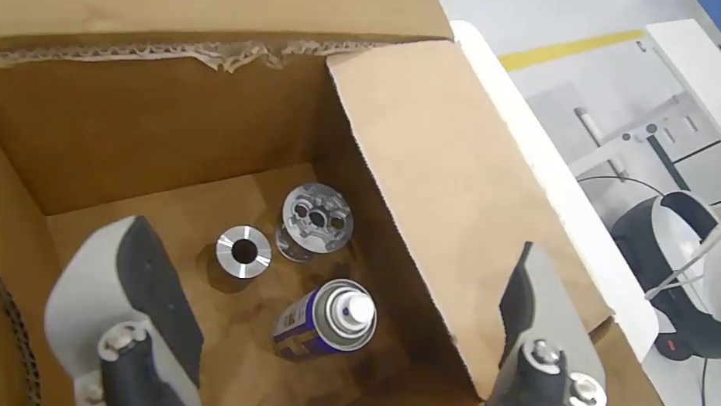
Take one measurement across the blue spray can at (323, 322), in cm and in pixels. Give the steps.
True size ≈ 4.0 cm
Endpoints: (318, 287), (328, 354)
Size in the image = sqrt((328 - 318)^2 + (354 - 287)^2) = 68 px
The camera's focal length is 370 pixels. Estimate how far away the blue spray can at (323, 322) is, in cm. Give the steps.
Distance = focal length * true size / size in the image = 370 * 4.0 / 68 = 21.8 cm
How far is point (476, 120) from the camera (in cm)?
25.6
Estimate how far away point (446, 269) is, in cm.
21.7
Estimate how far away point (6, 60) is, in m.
0.142
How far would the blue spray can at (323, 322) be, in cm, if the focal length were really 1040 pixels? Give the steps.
Distance = focal length * true size / size in the image = 1040 * 4.0 / 68 = 61.2 cm
